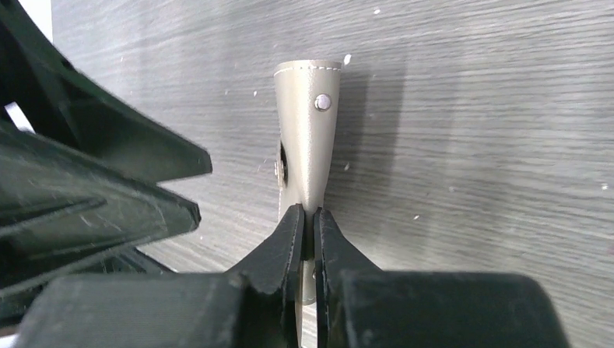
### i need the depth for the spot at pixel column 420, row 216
roughly 17.0 centimetres

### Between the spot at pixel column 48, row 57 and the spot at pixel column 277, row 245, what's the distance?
roughly 14.2 centimetres

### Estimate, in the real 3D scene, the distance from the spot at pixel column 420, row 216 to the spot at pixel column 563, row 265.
roughly 6.2 centimetres

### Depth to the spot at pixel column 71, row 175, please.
roughly 12.0 centimetres

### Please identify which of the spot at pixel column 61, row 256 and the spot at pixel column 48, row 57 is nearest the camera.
the spot at pixel column 61, row 256

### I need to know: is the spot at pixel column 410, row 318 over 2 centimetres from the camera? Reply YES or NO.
YES

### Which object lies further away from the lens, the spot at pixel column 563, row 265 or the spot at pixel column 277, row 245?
the spot at pixel column 563, row 265

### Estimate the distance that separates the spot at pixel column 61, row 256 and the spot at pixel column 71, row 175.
roughly 3.7 centimetres

